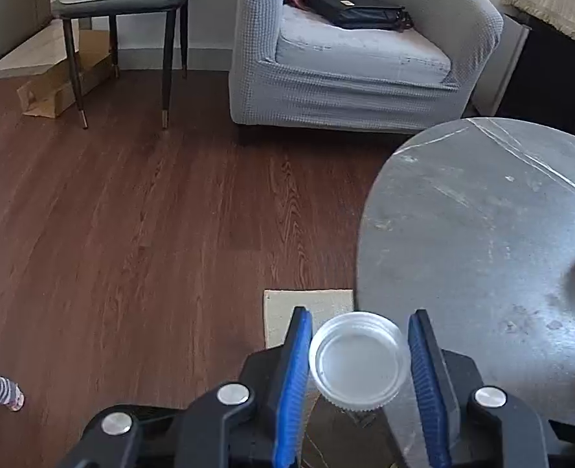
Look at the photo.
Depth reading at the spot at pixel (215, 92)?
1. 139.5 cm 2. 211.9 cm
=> 1
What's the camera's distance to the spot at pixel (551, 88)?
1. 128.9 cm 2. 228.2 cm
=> 1
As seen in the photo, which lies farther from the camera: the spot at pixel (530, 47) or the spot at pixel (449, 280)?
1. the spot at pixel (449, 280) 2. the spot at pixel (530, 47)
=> 2
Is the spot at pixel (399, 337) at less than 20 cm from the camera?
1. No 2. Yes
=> 2
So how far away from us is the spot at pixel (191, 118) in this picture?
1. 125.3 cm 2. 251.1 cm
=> 1
